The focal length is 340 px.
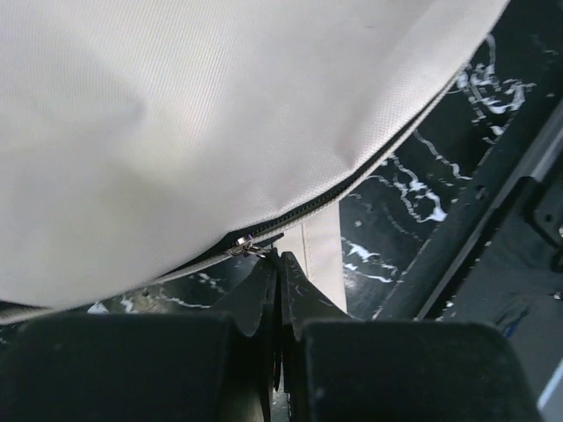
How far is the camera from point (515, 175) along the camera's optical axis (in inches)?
10.94

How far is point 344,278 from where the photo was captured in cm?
24.2

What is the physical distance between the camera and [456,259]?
26.7 centimetres

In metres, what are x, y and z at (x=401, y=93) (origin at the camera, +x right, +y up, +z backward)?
(0.050, 0.051, -0.144)

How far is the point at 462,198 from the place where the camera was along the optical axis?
0.867 ft

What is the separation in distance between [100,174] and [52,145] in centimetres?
3.0

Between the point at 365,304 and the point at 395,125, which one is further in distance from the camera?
the point at 365,304

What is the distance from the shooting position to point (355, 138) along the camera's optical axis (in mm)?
145

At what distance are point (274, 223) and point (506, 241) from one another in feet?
0.723

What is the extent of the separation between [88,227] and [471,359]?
7.10 inches

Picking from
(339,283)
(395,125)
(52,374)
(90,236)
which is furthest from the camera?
(339,283)

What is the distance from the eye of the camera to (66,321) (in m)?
0.034

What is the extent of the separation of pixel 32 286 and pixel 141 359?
0.559ft

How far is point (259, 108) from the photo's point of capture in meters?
0.171

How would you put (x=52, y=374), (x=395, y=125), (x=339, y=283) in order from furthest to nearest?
(x=339, y=283) > (x=395, y=125) > (x=52, y=374)

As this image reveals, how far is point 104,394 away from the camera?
0.096ft

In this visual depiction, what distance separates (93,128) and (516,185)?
1.005 feet

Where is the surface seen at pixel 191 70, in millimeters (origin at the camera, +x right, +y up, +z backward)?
(-46, 73, -173)

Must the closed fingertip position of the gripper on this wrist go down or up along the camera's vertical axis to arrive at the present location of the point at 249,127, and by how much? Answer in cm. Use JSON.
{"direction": "up", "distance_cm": 6.2}

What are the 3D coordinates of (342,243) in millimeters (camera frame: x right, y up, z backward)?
(42, -20, -241)

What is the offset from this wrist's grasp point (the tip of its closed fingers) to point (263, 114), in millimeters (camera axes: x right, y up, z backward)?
(-8, 68, -20)

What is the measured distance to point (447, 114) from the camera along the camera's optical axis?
0.841 feet

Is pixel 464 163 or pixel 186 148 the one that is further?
pixel 464 163

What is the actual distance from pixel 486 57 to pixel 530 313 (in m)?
0.207

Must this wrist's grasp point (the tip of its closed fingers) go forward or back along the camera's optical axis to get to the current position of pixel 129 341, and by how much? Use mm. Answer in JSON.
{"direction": "back", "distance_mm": 117}

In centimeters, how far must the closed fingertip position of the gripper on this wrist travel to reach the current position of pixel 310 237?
8.4

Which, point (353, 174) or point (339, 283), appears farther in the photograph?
point (339, 283)
